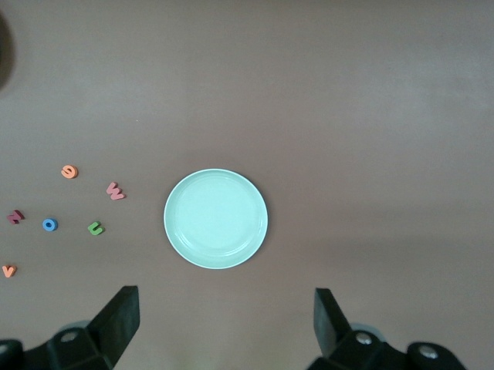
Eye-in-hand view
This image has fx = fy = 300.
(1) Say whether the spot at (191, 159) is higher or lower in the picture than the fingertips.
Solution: higher
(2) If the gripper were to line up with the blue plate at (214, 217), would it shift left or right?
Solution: left
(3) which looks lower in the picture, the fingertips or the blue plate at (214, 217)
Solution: the fingertips
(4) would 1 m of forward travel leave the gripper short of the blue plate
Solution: no
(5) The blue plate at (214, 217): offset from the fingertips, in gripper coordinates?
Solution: left 0.052 m, down 0.052 m, forward 0.424 m
